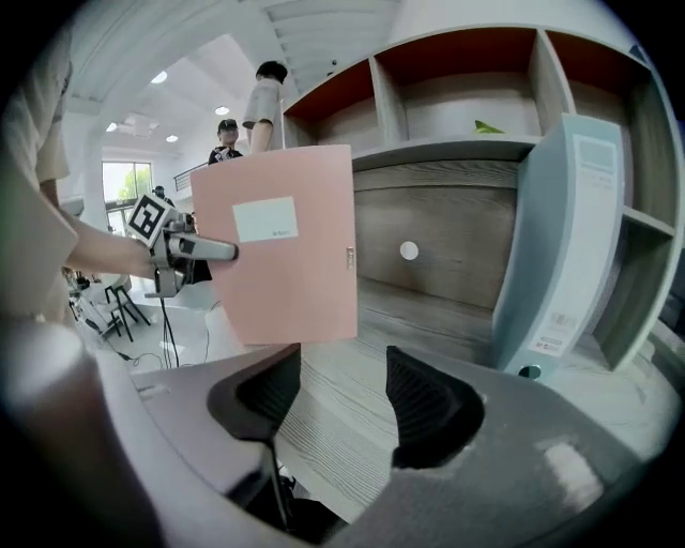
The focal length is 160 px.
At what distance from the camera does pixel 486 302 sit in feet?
1.06

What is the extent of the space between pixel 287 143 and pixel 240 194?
0.34 metres

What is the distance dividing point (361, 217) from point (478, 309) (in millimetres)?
397

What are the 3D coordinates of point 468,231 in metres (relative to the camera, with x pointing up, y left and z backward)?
(0.085, -0.279, -0.302)

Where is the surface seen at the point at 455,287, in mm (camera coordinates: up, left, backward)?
(-45, -287, -363)

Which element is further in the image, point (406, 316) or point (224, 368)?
point (406, 316)

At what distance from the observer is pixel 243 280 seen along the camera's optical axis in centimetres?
21.7

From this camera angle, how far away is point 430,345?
0.800 feet

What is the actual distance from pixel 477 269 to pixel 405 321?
21.7 centimetres

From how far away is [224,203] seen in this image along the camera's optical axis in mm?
172

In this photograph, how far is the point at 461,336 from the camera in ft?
0.81

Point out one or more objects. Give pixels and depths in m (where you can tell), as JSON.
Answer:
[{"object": "blue file box", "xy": [562, 257]}, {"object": "shelf board", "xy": [428, 311], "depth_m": 0.325}]

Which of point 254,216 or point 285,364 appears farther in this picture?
point 254,216

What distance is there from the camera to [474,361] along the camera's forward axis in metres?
0.20

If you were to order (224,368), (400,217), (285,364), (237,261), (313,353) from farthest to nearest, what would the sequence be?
(400,217)
(313,353)
(237,261)
(285,364)
(224,368)

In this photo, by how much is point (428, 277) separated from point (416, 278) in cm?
3.3

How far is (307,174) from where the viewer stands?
0.559 ft

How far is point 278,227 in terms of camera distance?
19.2 cm
